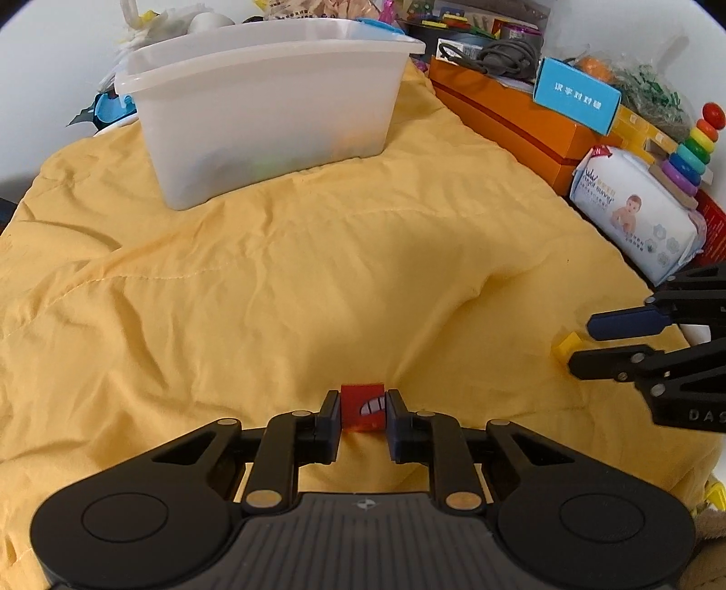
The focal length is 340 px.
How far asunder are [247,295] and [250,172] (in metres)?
0.14

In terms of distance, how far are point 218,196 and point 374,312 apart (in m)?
0.19

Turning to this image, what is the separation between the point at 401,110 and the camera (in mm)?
400

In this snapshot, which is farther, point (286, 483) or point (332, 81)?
point (332, 81)

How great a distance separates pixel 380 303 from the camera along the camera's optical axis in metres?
0.21

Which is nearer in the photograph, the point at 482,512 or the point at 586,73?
the point at 482,512

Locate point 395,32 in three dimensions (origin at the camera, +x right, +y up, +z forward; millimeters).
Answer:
(33, 303, 256)

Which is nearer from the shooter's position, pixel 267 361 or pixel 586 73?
pixel 267 361

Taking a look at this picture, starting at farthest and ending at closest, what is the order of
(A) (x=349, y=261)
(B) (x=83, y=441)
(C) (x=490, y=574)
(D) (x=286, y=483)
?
(A) (x=349, y=261)
(B) (x=83, y=441)
(D) (x=286, y=483)
(C) (x=490, y=574)

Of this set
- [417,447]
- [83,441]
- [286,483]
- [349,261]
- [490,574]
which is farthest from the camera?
[349,261]

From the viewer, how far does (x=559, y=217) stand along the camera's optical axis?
29.2cm

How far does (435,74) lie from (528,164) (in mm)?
252

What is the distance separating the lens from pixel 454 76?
412 millimetres

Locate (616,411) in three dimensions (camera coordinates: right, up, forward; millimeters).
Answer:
(164, -58, 169)

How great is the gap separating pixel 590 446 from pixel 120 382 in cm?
27.4

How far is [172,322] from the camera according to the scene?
18.7 centimetres

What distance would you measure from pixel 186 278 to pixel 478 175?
294 mm

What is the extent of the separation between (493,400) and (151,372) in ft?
0.63

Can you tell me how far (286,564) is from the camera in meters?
0.04

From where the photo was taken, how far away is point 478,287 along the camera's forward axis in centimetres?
22.2

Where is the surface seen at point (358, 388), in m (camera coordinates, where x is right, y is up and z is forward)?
(-0.002, -0.029, 0.147)

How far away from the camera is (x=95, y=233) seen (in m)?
0.23

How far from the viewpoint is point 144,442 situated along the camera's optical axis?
141mm
